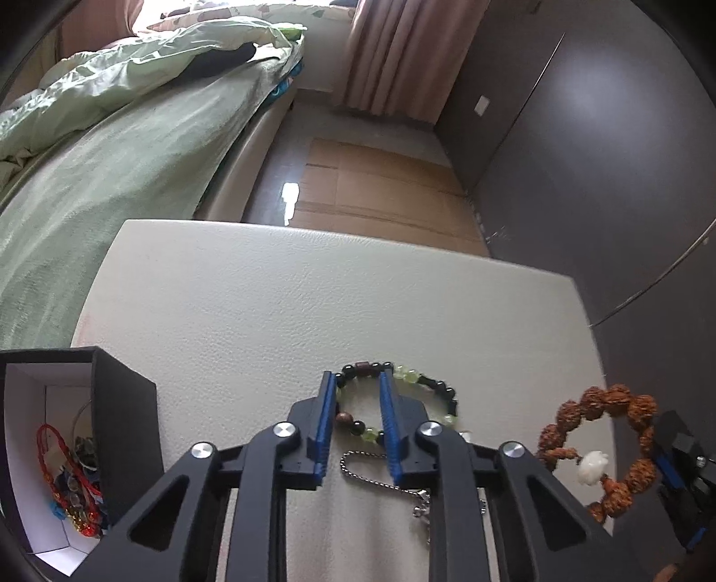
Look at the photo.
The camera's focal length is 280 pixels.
Quick one: the spot at pixel x=318, y=469 or the spot at pixel x=420, y=515, which is farther out from the camera?
The farther one is the spot at pixel x=420, y=515.
Tell me: the spot at pixel x=372, y=501 or the spot at pixel x=456, y=433, which is nearer the camera?
The spot at pixel x=456, y=433 sits closer.
Could you check if the spot at pixel x=220, y=146 is closer to the camera than 25 centimeters? Write 1 for yes and 0 for no.
0
I'd like the distance from the camera to the spot at pixel x=220, y=454. Give it in centimetres. No need to be exact.
About 7 centimeters from the camera.
what depth is the spot at pixel x=311, y=414 at
Give it in centimetres. No need to be exact.
I'd say 9 centimeters.
what is distance between the spot at pixel x=220, y=454 and the spot at pixel x=311, y=414
Give it in centimetres. No need to be exact.
About 3 centimeters, straight-line.
